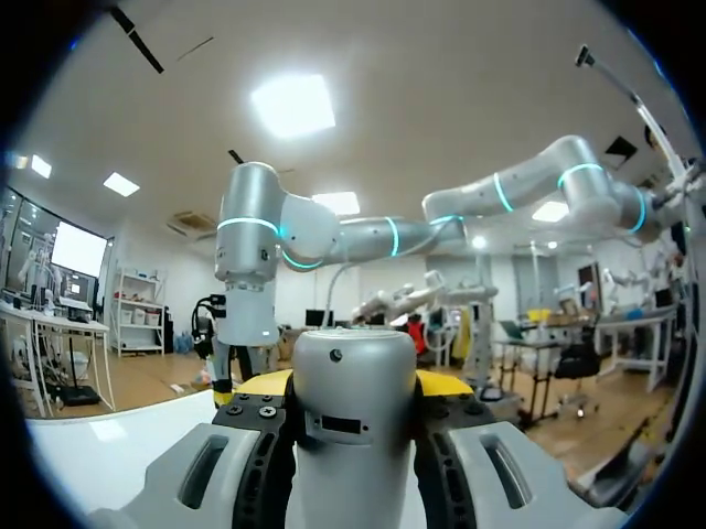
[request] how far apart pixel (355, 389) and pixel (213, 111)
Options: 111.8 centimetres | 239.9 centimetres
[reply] 239.9 centimetres
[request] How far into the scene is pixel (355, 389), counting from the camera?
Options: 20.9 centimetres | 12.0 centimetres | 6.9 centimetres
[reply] 6.9 centimetres
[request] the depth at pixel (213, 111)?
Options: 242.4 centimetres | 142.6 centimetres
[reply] 142.6 centimetres
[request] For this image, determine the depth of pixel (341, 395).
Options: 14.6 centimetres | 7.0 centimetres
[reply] 7.0 centimetres
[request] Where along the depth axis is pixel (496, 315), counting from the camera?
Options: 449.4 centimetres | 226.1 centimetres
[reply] 449.4 centimetres
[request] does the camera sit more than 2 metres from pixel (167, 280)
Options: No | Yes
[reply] Yes
